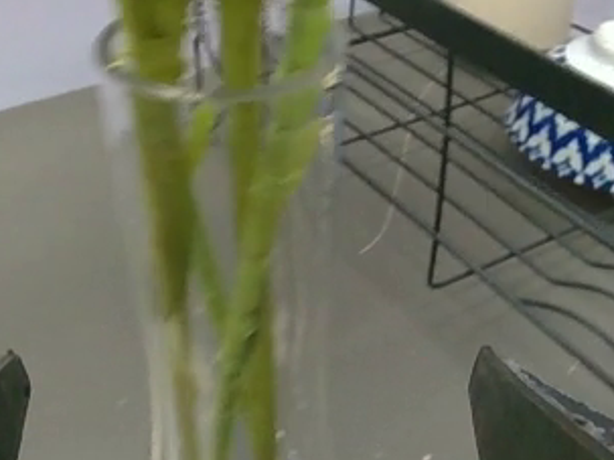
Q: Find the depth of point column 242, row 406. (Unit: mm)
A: about 155 mm
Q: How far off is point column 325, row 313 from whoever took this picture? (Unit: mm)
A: about 368 mm
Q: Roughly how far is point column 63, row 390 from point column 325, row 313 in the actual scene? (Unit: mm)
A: about 121 mm
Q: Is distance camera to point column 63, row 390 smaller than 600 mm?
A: yes
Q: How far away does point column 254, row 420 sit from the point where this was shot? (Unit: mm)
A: about 158 mm
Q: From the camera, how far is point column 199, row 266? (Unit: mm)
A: about 133 mm
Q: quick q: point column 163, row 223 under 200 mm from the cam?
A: yes
